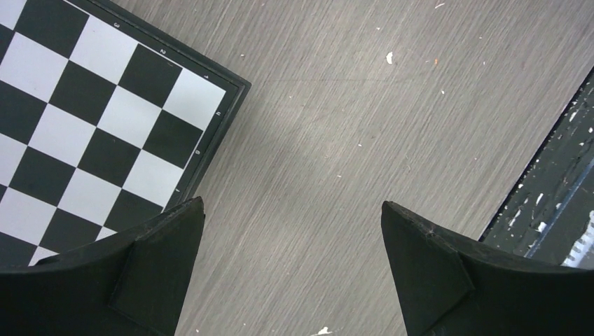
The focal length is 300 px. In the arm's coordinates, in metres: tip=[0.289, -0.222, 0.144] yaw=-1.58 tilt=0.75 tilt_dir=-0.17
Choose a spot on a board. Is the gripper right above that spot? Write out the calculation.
Board: pixel (120, 104)
Spot straight below the gripper: (274, 170)
Error right in the picture: about -0.117 m
Error up in the picture: about 0.057 m
Picture right, in the arm's axes = (cos(yaw), sin(yaw)) = (cos(-1.58), sin(-1.58)) = (-0.009, -1.000)
Picture up, in the arm's axes = (-sin(yaw), cos(yaw)) = (1.000, -0.009)
Move = error right * picture right + error up * picture up = -0.117 * (-0.009, -1.000) + 0.057 * (1.000, -0.009) = (0.058, 0.116) m
Goal = tip + move = (0.289, -0.222) + (0.058, 0.116) = (0.347, -0.106) m
Distance to move = sqrt(0.058^2 + 0.116^2) = 0.130 m
Lined up (within 0.02 m)? 0.130 >= 0.02, so no
